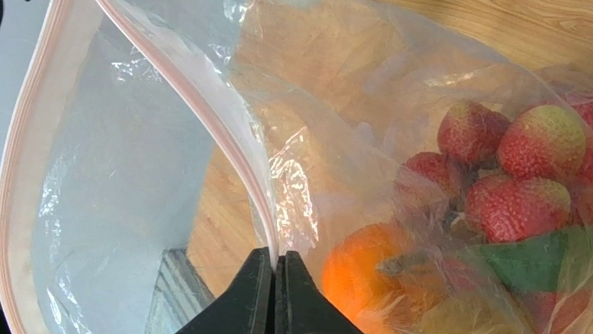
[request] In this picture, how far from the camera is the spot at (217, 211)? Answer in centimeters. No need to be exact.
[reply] 67 cm
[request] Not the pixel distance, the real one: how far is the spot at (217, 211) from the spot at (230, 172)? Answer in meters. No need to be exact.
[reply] 0.06 m
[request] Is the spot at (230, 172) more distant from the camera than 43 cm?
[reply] Yes
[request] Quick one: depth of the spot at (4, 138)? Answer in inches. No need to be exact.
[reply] 23 in
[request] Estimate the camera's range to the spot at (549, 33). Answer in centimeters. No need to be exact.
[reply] 33 cm
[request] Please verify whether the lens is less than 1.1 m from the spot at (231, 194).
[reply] Yes
